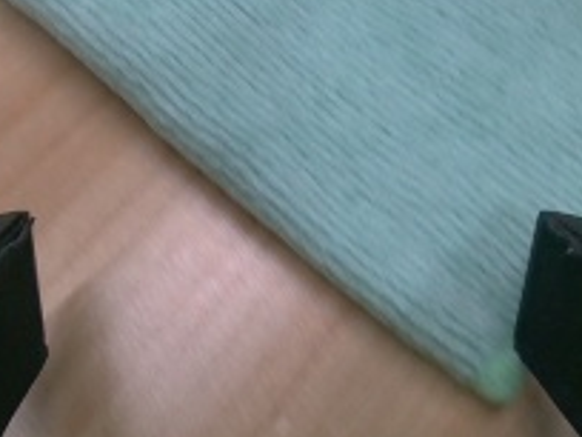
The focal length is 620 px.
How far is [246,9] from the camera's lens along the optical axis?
0.135 metres

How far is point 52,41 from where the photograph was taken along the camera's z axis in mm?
130

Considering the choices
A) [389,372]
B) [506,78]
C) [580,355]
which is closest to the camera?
[580,355]

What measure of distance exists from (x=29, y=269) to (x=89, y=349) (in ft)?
0.077

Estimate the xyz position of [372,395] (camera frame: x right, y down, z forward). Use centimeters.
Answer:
(1.3, 3.0, 10.3)

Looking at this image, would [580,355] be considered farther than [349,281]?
No

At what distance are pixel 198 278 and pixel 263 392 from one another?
0.077 ft

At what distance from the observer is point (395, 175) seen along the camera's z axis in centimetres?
12.0

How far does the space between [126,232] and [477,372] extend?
67 mm

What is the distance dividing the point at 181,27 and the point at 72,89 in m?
0.026

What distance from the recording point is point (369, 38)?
133 millimetres

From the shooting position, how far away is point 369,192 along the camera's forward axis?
11.9 centimetres

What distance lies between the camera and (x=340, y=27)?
0.134 metres

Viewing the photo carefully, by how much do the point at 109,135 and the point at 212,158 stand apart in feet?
0.070

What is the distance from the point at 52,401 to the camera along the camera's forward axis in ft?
0.327

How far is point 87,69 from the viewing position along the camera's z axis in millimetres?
127

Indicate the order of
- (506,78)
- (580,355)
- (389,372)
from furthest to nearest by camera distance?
(506,78)
(389,372)
(580,355)

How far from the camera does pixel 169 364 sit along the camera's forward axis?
0.340 feet

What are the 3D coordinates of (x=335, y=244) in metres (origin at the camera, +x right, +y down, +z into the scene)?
(0.008, 0.005, 0.114)

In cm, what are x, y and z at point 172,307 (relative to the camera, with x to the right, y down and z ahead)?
(-2.1, 1.6, 10.8)

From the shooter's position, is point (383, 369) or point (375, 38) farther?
point (375, 38)

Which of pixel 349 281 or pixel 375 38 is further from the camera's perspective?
pixel 375 38
